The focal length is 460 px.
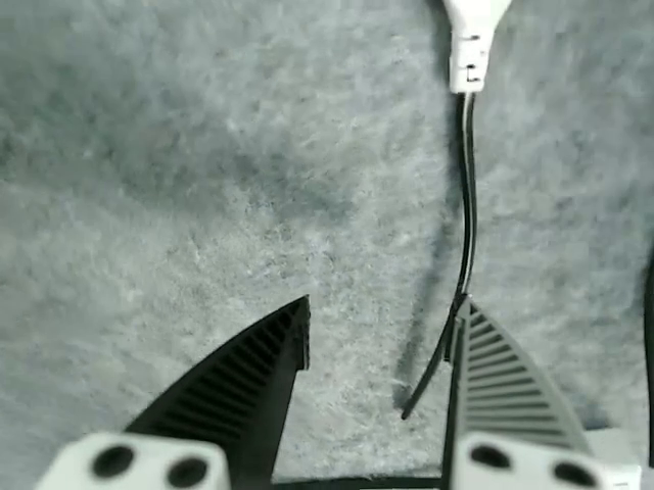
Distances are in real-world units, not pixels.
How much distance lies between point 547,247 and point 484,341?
69 mm

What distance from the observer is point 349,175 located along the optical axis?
14.4 centimetres

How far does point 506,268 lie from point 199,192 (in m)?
0.107

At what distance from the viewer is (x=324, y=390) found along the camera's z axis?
0.614 feet

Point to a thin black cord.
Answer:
(469, 204)

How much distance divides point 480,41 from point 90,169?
11.9 centimetres

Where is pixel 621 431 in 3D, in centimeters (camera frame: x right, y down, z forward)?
(12.7, 7.9, 19.9)

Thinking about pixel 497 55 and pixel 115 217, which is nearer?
pixel 497 55

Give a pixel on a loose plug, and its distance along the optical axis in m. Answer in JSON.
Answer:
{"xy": [470, 46], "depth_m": 0.124}

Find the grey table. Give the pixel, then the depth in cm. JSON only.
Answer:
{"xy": [154, 153], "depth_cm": 14.0}

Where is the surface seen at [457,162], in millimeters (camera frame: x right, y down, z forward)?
(40, -26, 143)

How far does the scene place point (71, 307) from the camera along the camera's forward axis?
0.166 metres

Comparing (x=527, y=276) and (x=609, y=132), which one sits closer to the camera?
(x=609, y=132)

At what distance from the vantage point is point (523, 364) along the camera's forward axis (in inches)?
3.79

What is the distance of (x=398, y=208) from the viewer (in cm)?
15.0

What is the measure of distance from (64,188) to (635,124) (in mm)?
175

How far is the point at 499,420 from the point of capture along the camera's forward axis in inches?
3.21

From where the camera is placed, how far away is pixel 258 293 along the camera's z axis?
0.165m

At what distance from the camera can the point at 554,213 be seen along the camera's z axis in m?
0.152
